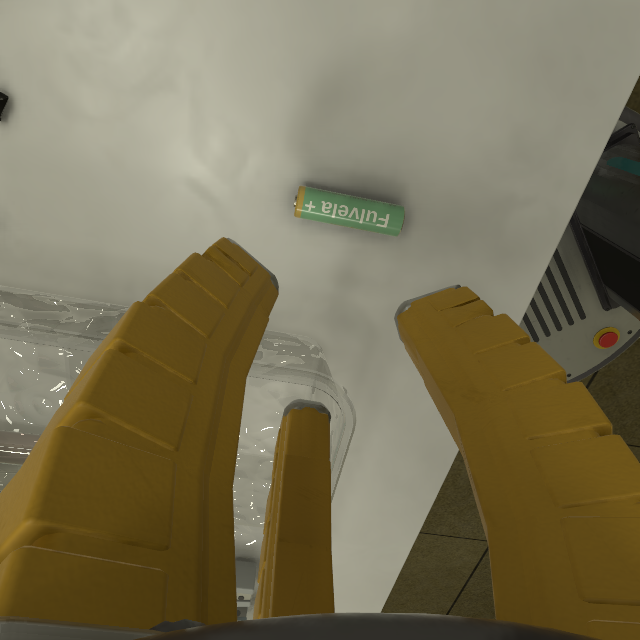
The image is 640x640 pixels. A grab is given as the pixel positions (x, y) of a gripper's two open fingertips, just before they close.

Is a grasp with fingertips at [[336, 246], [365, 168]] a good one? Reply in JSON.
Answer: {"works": true}

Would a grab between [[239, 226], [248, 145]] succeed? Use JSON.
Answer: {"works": false, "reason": "misses"}

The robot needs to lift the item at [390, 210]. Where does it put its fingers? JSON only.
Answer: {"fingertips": [[339, 245], [357, 168]]}

